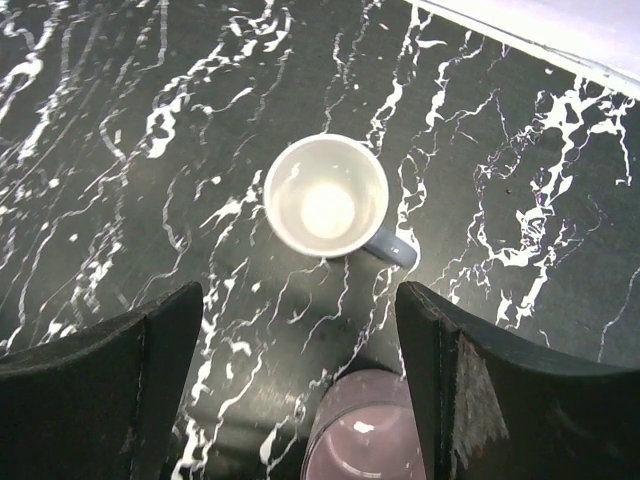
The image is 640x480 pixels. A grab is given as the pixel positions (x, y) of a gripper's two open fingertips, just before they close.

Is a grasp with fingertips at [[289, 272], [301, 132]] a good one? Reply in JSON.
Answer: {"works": true}

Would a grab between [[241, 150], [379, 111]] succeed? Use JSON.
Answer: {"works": false, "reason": "slips"}

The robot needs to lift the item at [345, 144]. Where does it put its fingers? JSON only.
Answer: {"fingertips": [[258, 221], [398, 187]]}

